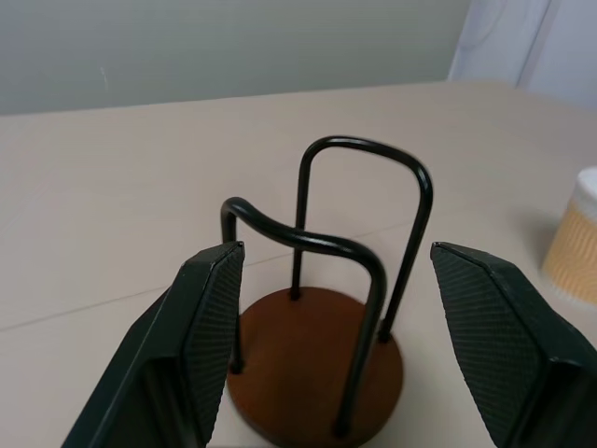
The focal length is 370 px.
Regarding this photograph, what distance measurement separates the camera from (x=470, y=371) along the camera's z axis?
80 mm

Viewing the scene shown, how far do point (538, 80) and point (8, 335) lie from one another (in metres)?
1.083

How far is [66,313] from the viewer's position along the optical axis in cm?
24.3

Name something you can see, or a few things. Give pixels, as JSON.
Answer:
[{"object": "holder", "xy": [322, 369]}]

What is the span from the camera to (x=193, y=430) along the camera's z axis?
0.067 m

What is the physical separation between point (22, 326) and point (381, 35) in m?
0.880

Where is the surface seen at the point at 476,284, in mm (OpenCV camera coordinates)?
(38, 13, 79)

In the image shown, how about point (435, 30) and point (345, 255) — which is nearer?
point (345, 255)

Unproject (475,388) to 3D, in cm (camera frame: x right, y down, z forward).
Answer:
(3.8, 3.5, 7.8)

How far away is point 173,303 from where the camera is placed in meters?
0.068

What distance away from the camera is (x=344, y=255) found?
0.351ft

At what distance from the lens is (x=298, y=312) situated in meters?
0.237

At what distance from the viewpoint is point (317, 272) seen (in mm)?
276

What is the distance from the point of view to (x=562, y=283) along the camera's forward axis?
0.271 meters

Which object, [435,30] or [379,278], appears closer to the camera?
[379,278]

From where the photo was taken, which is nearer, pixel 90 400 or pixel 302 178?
pixel 90 400

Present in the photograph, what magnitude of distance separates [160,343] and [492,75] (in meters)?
1.126

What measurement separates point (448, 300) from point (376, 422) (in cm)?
11.9
